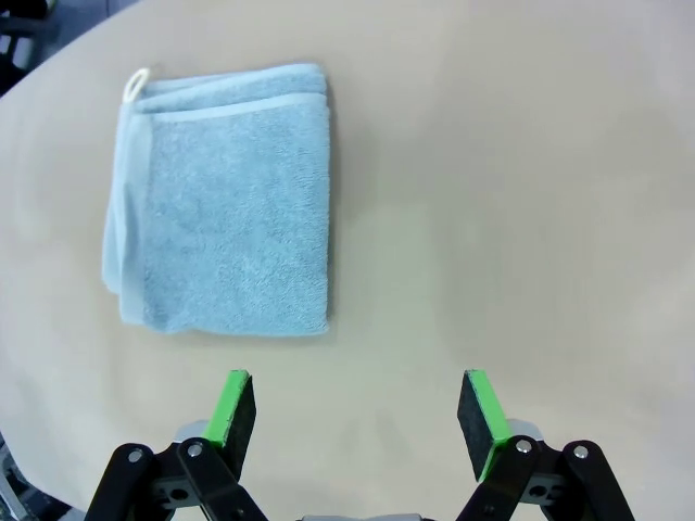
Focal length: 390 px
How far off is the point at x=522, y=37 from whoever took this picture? 207 mm
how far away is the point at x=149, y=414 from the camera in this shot 337 mm
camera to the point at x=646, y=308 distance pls 221 mm
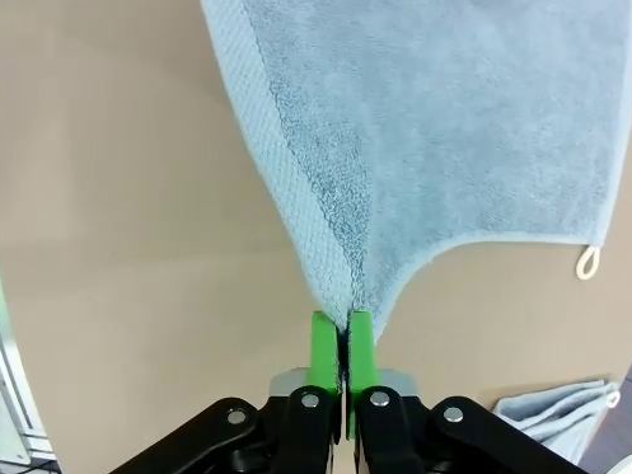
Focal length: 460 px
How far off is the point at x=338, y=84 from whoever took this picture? 230 mm
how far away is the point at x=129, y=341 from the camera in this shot 300 mm
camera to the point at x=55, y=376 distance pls 302 mm
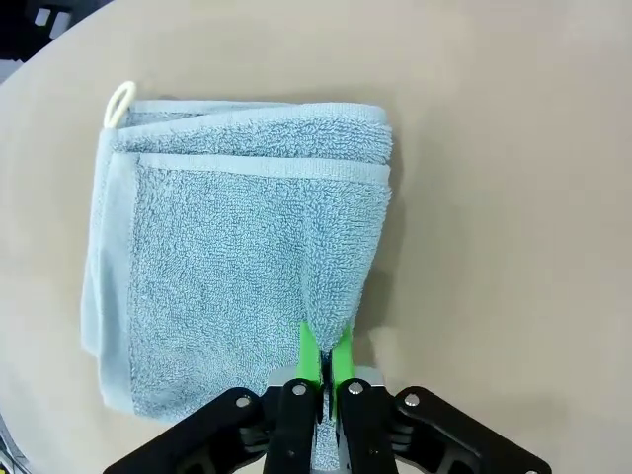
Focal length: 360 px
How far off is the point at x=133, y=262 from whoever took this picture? 162 mm
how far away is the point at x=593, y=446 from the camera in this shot 134 mm
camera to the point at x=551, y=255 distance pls 133 mm
